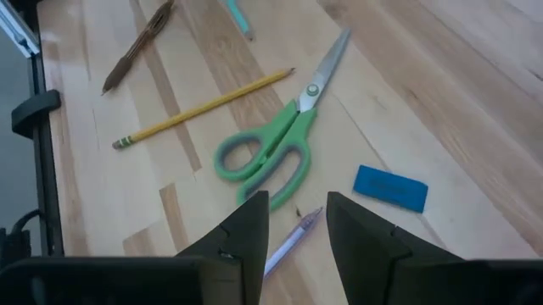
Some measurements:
Prompt: Camera's view: is rightward or leftward the way to push the blue eraser at pixel (400, 191) so it ends up touching the green-handled scissors at pixel (280, 136)?
Response: leftward

Prompt: Suppose the teal pen at pixel (240, 20) and the blue eraser at pixel (400, 191) were shifted, keeping their distances from the camera, so it looked straight through both. Which would be in front, the blue eraser at pixel (400, 191) or the teal pen at pixel (240, 20)?
Response: the blue eraser

Prompt: If the green-handled scissors at pixel (280, 136) tows the blue eraser at pixel (400, 191) behind it, which way is the pair heading in the image, left or right?
Response: left

Prompt: Cutting a taut straight cable from the camera to each object, which object, the blue eraser at pixel (400, 191) or the teal pen at pixel (240, 20), gets the shorter cable?
Response: the blue eraser

